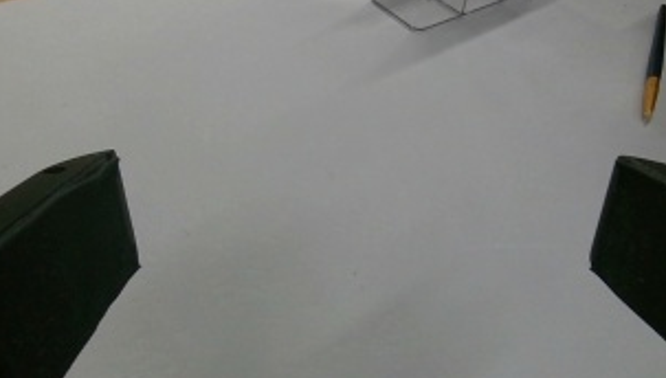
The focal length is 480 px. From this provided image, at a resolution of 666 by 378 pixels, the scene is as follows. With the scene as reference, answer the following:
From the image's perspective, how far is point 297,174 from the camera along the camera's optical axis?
0.25m

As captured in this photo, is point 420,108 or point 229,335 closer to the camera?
point 229,335

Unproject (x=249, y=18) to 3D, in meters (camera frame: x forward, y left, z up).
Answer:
(0.355, 0.061, 0.124)

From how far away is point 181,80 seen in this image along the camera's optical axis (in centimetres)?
30.4

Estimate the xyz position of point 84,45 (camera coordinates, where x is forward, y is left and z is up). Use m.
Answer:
(0.329, 0.169, 0.098)

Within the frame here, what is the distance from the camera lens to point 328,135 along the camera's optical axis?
0.27 metres

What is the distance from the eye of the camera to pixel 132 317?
0.19 m

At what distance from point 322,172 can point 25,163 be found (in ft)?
0.52

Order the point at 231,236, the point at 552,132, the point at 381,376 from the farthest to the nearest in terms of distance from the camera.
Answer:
the point at 552,132
the point at 231,236
the point at 381,376

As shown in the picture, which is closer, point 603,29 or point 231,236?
point 231,236

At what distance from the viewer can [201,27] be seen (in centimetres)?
34.5

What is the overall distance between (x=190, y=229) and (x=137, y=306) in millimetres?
43

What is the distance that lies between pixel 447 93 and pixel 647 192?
0.23 meters

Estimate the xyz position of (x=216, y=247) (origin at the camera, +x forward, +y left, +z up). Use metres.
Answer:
(0.217, 0.053, -0.027)

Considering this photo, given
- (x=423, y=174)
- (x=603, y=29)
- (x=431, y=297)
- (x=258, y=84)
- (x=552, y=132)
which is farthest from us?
(x=603, y=29)

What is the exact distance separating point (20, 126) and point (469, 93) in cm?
26.3

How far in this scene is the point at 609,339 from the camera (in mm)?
188

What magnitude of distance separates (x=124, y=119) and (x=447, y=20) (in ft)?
0.76

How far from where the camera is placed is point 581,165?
10.00 inches

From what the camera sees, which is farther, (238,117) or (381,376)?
(238,117)

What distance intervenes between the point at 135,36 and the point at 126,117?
0.293 feet

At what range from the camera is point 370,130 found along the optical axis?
0.27 meters

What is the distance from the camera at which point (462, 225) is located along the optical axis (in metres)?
0.23
